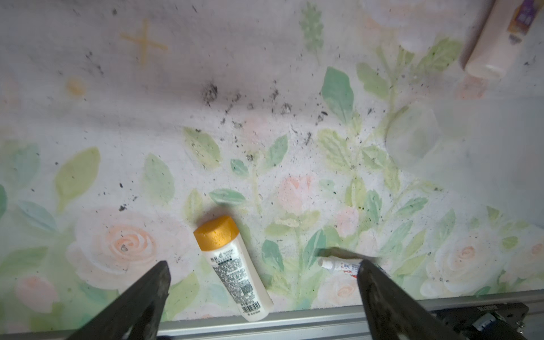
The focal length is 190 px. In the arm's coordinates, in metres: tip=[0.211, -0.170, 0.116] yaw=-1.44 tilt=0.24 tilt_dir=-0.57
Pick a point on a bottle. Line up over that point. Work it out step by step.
Bottle: at (218, 236)
Spot straight below the gripper: (250, 186)
Gap right in the picture ≈ -0.033 m
Gap up in the picture ≈ -0.036 m
Picture right, in the arm's axes = (cos(yaw), sin(yaw)) = (cos(-1.44), sin(-1.44)) = (0.130, -0.991)
Picture up, in the arm's axes = (-sin(yaw), cos(yaw)) = (0.991, 0.130)
Move = gap right × picture right + gap up × picture up = -0.033 × (0.130, -0.991) + (-0.036) × (0.991, 0.130) = (-0.040, 0.028) m
Target = tip + move = (0.211, -0.170) + (-0.040, 0.028) = (0.171, -0.142) m
Distance to move = √((-0.040)² + 0.028²) = 0.049 m
Lined up before moving (within 0.02 m)? 0.049 ≥ 0.02, so no
